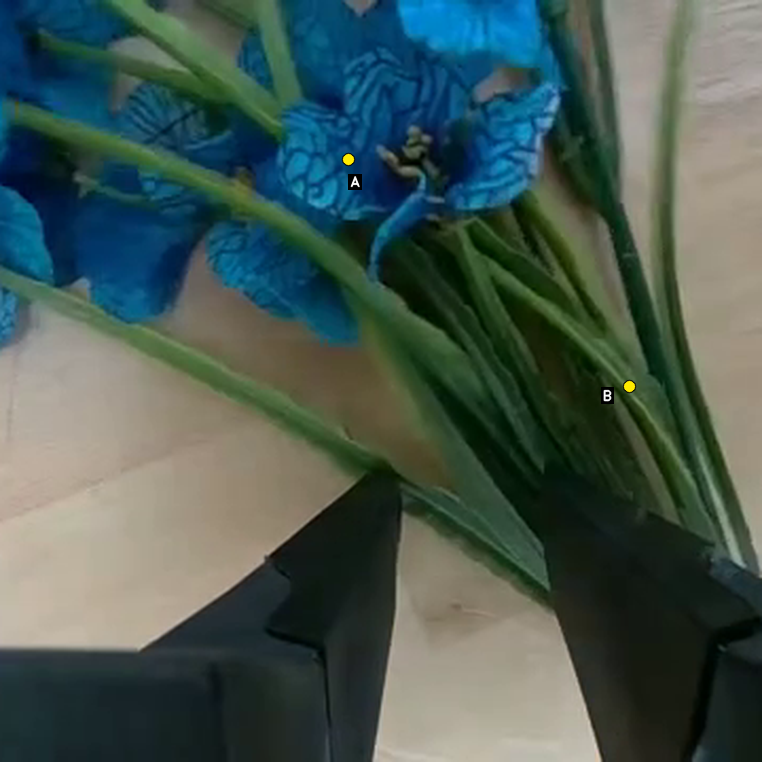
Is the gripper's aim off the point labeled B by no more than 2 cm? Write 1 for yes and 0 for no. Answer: 0
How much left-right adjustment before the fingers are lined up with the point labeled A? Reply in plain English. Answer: Just about 1.6 cm to the left.
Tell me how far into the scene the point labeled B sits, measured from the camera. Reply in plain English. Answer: 10.6 cm or so.
